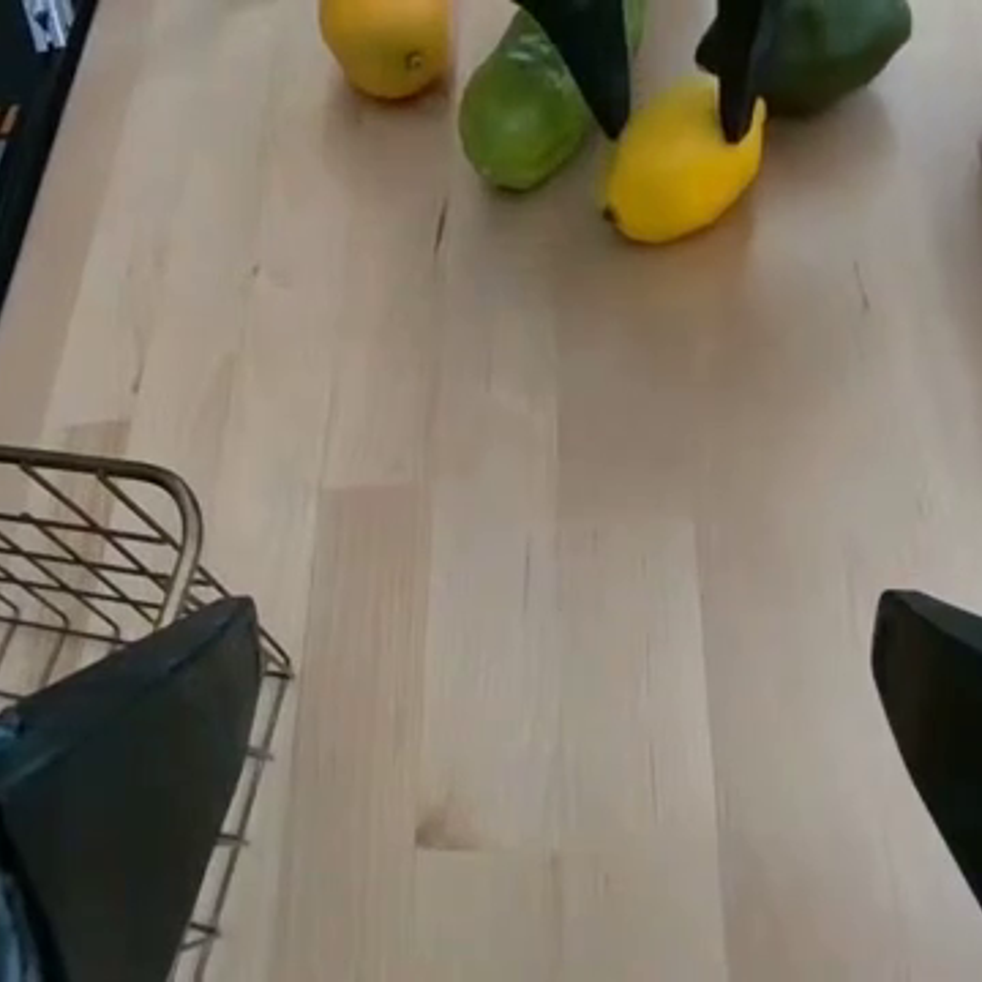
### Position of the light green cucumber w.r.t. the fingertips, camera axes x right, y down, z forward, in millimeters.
11, -166, 240

